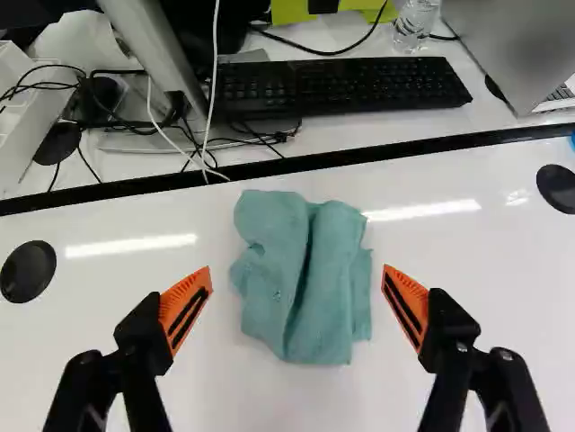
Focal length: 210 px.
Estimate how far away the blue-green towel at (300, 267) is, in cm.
25.7
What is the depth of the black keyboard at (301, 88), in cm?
36.3
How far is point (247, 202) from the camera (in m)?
0.294
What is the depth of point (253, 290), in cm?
24.9
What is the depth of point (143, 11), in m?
0.196
